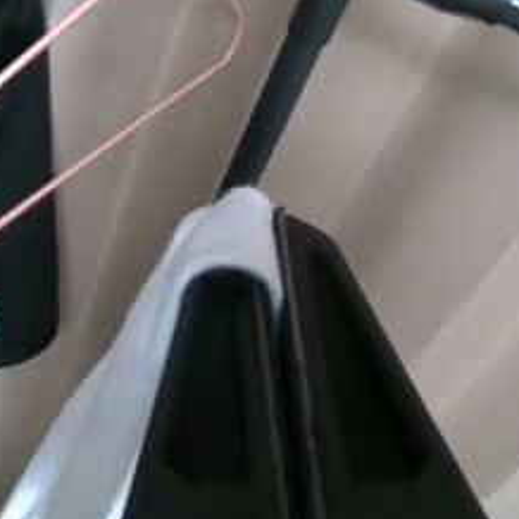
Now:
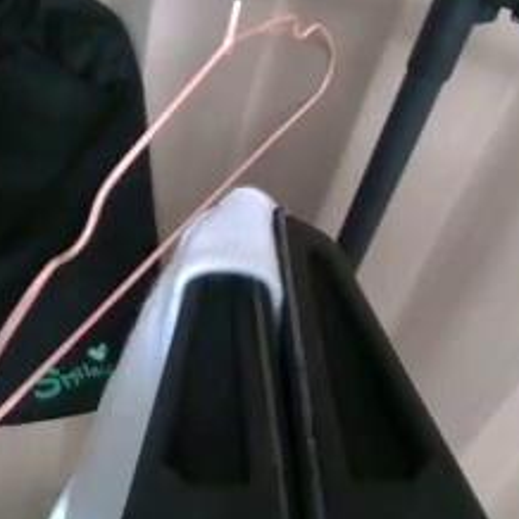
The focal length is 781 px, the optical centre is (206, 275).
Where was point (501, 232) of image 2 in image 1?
[397, 221]
